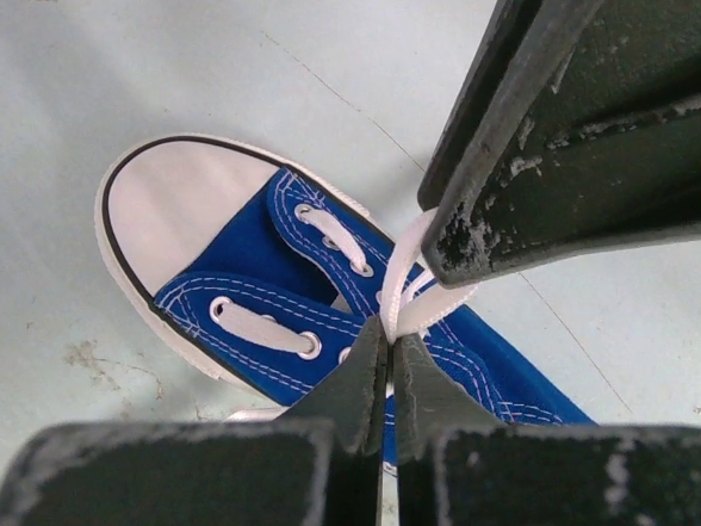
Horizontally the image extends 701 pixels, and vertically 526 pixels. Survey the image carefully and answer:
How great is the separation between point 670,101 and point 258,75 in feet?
0.735

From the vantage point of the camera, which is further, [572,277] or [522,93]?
[572,277]

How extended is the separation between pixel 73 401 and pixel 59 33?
0.172 metres

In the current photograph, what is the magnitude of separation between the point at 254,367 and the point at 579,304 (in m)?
0.160

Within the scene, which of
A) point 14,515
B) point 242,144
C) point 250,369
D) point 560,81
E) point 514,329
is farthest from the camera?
point 514,329

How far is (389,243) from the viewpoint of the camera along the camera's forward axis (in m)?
0.213

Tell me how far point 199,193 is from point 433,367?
0.129 metres

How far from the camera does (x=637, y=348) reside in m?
0.240

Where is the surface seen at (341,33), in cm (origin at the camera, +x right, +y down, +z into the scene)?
(-0.4, -12.1, 27.4)

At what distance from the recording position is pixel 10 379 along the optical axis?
0.212 metres

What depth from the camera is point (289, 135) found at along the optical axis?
0.254 meters

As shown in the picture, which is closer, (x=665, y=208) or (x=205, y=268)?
(x=665, y=208)

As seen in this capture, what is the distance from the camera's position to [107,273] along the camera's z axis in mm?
227

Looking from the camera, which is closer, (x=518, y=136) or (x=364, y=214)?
(x=518, y=136)

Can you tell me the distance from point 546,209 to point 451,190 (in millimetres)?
17

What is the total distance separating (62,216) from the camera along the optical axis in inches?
9.13

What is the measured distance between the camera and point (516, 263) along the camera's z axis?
0.313 feet

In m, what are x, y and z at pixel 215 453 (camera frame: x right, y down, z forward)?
(-0.009, 0.012, 0.034)

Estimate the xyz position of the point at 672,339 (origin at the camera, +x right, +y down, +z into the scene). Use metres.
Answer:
(0.163, 0.039, 0.243)

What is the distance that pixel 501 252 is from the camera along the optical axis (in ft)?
0.312

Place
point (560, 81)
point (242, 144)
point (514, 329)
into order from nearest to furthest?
point (560, 81) → point (242, 144) → point (514, 329)

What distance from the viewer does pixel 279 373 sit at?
17.8 cm

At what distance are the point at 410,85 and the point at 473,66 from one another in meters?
0.178
